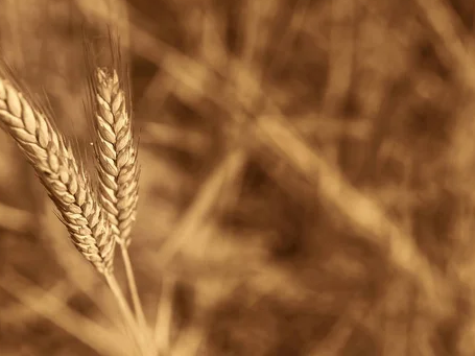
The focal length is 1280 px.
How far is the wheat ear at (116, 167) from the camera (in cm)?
44.1
